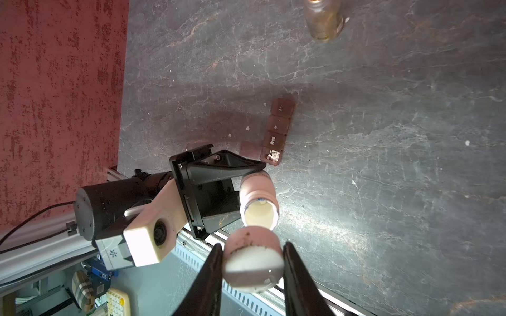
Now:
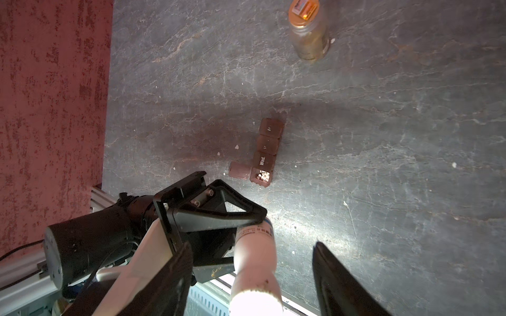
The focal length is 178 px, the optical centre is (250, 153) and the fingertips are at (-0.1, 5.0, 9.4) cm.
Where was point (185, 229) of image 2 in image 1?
[197, 182]
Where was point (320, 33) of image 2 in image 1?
[334, 11]
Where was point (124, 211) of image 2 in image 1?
[141, 182]
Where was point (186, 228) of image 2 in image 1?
[197, 181]
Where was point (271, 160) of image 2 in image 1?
[281, 140]
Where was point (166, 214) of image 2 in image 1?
[180, 172]
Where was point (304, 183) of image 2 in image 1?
[313, 163]
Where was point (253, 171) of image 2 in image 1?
[263, 151]
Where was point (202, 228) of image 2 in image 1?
[211, 179]
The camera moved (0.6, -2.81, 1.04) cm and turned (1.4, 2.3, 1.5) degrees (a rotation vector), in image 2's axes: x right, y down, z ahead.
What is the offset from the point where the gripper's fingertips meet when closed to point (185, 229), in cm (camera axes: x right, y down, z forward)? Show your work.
In image 1: (197, 182)
Lens distortion: small, but non-square pixels can throw off triangulation
Estimated depth ≈ 16.5 cm
Right of the camera ≈ -6.0 cm
Down from the camera ≈ 6.6 cm
From the fingertips = (right, down, depth) - fingertips = (-6.0, 6.6, 16.5) - (-0.1, 5.0, 9.4) = (-5.9, 1.6, 7.1) cm
Is that point where the fingertips would close? no
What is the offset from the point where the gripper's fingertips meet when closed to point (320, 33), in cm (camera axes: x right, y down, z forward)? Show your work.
In image 1: (334, 11)
Lens distortion: small, but non-square pixels can throw off triangulation
Estimated depth ≈ 23.6 cm
Right of the camera ≈ 9.3 cm
Down from the camera ≈ -14.9 cm
From the fingertips = (right, down, depth) - fingertips = (9.3, -14.9, 23.6) - (-0.1, 5.0, 9.4) = (9.4, -19.9, 14.2) cm
Is that point where the fingertips would close? no
